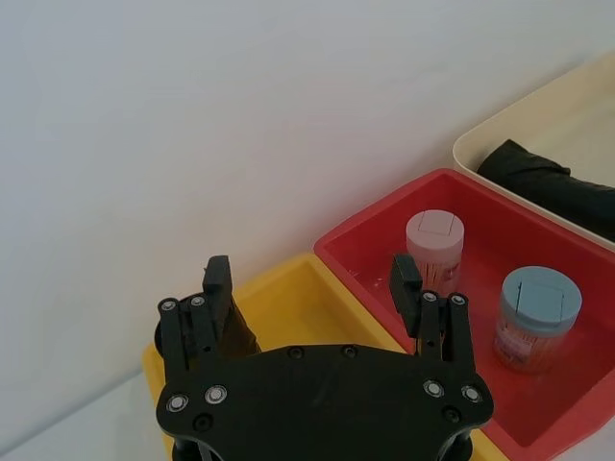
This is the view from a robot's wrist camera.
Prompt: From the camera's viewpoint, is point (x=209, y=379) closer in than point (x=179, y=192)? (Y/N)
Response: Y.

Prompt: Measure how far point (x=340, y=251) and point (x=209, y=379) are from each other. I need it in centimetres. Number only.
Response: 28.0

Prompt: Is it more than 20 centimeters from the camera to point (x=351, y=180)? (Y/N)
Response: Y.

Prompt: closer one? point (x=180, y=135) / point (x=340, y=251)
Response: point (x=180, y=135)

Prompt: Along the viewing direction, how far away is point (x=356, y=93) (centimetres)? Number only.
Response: 36.2

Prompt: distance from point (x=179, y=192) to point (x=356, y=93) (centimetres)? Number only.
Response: 18.9

